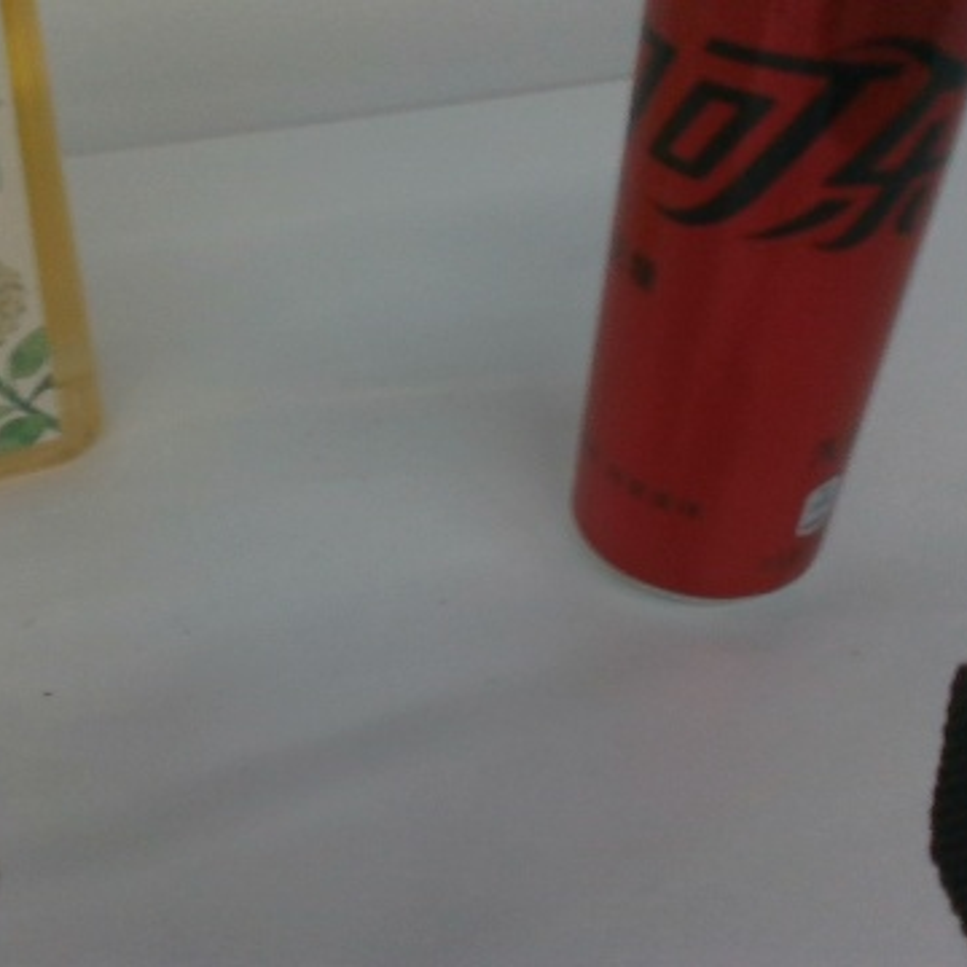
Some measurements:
the red soda can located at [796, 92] distance (gripper tips) ... 12 centimetres
